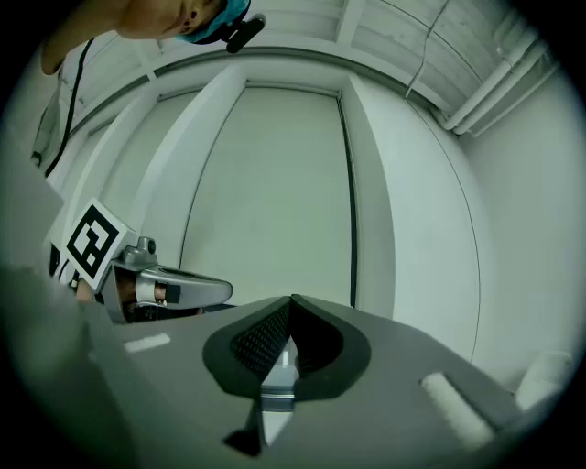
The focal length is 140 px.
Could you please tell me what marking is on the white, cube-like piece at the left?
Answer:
A black-and-white square fiducial marker
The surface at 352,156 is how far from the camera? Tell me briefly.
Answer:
The camera is 67.1 cm from the surface at 352,156.
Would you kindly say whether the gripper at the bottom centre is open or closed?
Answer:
Closed, with its fingertips together
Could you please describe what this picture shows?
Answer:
A fisheye view from a gripper shows its dark fingertips around a shiny metallic object, with another hand-held gripper at the left, part of a person's head at the top, and a pale room with tall wall panels behind.
